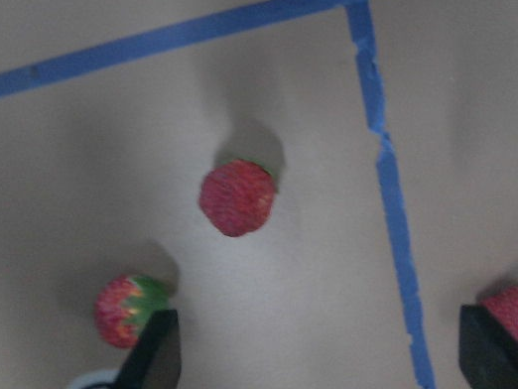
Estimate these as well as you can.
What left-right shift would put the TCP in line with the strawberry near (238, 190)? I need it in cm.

Compared with the fingertips, the strawberry near (238, 190) sits off to the side by 2.9 cm left.

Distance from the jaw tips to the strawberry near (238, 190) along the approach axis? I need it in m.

The approach-axis offset between the TCP and the strawberry near (238, 190) is 0.022 m.

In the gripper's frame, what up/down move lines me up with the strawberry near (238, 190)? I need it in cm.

The TCP, moving up or down in gripper coordinates to center on the strawberry near (238, 190), needs to go 4.1 cm up.

